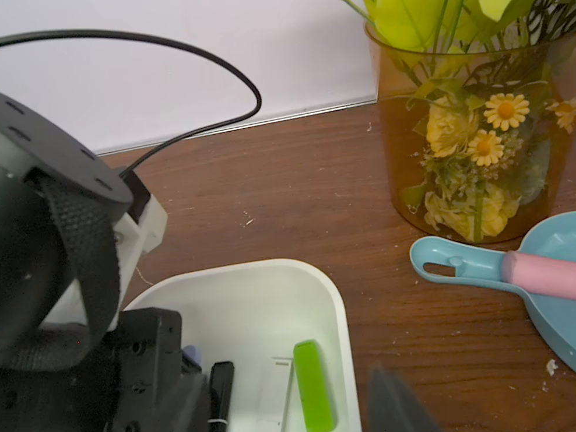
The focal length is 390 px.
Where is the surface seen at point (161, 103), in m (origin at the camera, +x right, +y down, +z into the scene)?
(-0.191, -0.160, 0.573)

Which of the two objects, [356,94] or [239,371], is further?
[356,94]

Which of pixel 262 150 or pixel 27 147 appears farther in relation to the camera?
pixel 262 150

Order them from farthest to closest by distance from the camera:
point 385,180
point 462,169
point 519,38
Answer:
point 385,180 > point 462,169 > point 519,38

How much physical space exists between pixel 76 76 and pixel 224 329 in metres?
0.445

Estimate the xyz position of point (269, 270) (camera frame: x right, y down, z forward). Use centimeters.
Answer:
(-1.4, 3.6, 29.3)

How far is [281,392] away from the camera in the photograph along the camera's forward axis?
11.32 inches

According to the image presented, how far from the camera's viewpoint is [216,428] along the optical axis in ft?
0.914

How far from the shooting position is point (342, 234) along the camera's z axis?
396mm

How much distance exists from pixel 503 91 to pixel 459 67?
0.109 feet

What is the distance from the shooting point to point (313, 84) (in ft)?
1.802

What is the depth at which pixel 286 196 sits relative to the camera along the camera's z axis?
461 mm

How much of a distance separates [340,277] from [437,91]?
168 millimetres

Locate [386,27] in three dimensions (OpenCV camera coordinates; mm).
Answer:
(66, -119, 256)

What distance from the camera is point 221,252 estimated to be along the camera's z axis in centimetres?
41.9

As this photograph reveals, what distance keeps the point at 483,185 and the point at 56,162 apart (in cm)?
29.8

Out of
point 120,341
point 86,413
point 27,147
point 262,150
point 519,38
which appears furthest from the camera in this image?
point 262,150

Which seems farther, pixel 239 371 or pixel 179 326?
pixel 239 371

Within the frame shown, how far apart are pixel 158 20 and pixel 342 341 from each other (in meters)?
0.460

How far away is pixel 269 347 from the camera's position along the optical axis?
32.0 cm

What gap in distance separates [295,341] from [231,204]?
202mm

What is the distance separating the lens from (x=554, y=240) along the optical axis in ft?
1.059

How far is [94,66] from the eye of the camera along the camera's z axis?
54.2 cm
